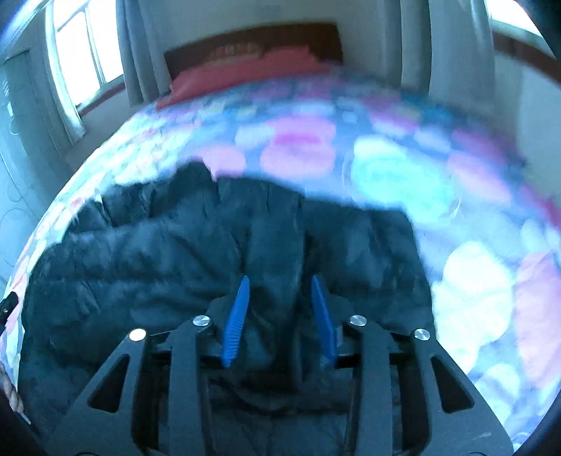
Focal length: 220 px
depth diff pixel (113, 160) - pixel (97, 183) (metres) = 0.094
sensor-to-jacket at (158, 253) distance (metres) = 0.169
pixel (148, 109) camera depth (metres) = 0.988
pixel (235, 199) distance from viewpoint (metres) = 0.219
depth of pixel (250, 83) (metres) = 0.866
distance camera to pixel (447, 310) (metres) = 0.132
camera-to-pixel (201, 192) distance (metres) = 0.239
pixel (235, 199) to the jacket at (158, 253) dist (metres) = 0.095
